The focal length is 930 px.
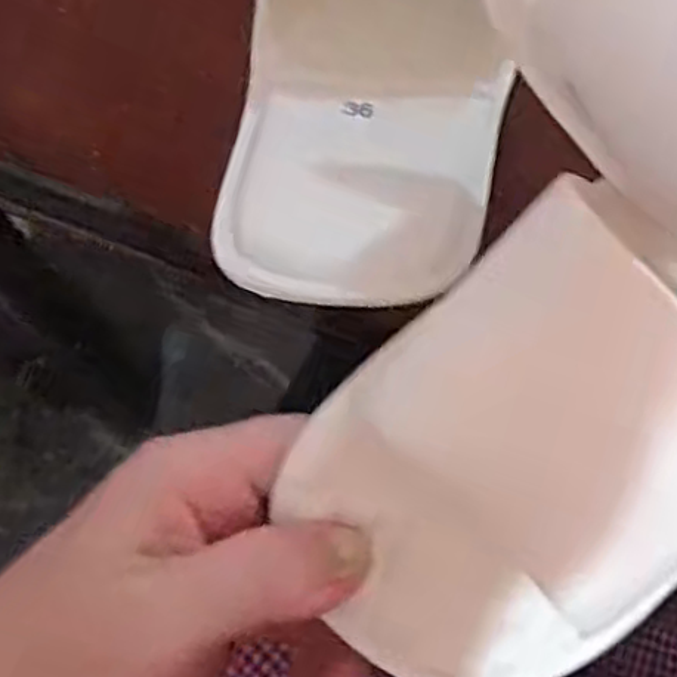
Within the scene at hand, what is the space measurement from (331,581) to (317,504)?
0.066ft

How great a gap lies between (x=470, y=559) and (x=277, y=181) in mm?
126

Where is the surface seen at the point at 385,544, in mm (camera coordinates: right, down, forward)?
(13, 53, 245)

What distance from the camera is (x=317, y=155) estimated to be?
29.4 cm

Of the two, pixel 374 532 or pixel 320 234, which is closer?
pixel 374 532

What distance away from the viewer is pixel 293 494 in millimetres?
249

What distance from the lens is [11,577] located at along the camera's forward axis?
9.98 inches

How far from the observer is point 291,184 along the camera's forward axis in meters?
0.29

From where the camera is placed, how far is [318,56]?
0.34 m

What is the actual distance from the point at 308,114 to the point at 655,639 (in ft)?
1.08

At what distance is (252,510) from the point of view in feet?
0.82

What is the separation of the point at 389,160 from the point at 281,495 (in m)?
0.11

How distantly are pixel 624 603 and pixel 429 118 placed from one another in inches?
6.50

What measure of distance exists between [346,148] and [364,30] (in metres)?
0.07

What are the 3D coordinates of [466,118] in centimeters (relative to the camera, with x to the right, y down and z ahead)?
(4.3, -7.5, 30.8)

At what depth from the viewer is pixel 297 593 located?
23.1 centimetres

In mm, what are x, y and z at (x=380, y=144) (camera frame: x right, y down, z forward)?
(14, -63, 298)

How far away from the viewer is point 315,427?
9.82 inches

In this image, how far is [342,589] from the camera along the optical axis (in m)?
0.24
